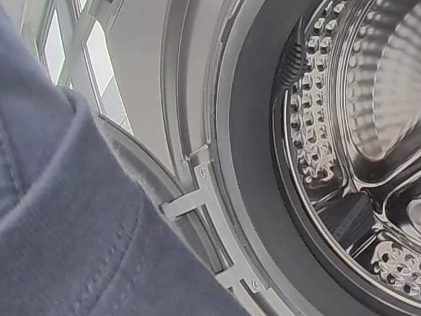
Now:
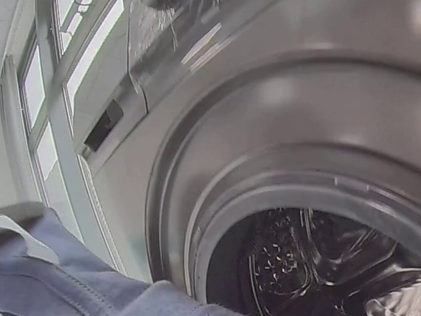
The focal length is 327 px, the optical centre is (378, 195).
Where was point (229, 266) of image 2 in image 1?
[261, 101]
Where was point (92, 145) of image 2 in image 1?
out of view
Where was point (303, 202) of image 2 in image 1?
out of view
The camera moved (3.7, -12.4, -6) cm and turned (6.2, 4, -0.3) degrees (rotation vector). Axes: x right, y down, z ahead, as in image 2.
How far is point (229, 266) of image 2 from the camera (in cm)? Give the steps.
Same point in image 1: (261, 101)
Lens distortion: too large to triangulate
Estimated depth ≈ 30.5 cm
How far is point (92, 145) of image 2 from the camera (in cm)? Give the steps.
Same point in image 1: out of view, so can't triangulate
Estimated depth ≈ 30.5 cm
